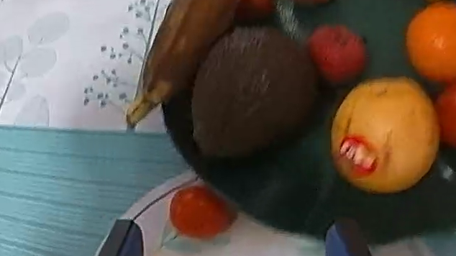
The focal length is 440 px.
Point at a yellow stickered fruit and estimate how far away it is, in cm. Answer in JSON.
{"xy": [385, 131], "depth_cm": 17.9}
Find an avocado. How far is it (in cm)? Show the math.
Pixel: (254, 92)
Opposite edges: (254, 26), (254, 152)
Size in pixels = 152 - 26 = 126 px
True size ≈ 6.2 cm
Distance from the camera = focal length · true size / size in pixels = 440 · 6.2 / 126 = 21.7 cm
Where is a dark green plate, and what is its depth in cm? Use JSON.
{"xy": [290, 186], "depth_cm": 22.1}
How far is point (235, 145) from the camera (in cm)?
21.2
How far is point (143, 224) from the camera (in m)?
0.246
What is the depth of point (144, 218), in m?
0.247
